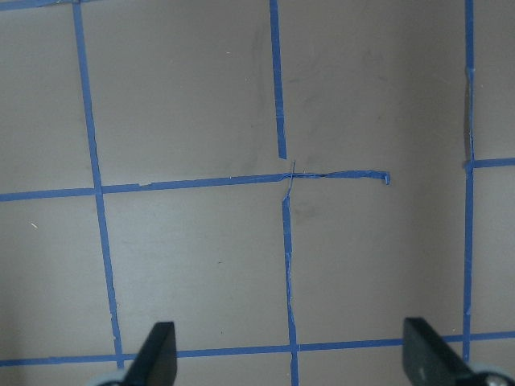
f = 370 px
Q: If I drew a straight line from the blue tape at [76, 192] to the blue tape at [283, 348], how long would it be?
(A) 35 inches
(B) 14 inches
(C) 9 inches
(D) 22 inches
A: B
